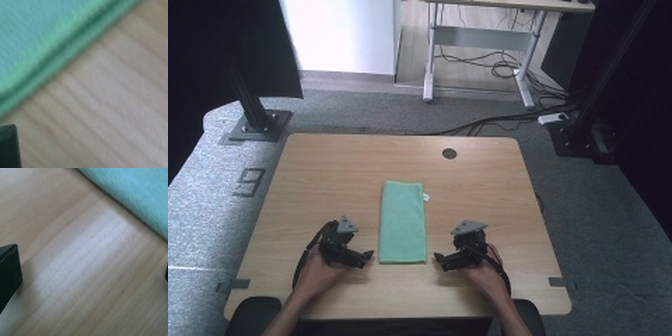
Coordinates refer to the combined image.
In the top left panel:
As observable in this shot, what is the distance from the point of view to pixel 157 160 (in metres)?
0.101

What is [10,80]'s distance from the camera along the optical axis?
12.6 cm

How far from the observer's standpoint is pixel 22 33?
0.136m

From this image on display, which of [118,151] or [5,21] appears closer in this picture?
[118,151]

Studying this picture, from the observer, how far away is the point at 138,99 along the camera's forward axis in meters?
0.113

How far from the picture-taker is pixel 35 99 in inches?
4.76

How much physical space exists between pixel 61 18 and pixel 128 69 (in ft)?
0.115

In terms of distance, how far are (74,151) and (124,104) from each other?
22 millimetres

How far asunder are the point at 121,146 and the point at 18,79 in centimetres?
4.4

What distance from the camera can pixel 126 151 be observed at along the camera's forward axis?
105 millimetres

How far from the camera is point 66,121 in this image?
0.114 meters

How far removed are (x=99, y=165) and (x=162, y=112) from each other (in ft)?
0.087

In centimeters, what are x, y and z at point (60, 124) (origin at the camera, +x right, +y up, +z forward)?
(-0.7, -1.3, 11.4)

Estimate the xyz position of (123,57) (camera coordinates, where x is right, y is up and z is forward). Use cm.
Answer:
(1.4, 0.9, 12.3)

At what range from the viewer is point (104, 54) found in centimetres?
12.5

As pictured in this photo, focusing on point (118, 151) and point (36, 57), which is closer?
point (118, 151)
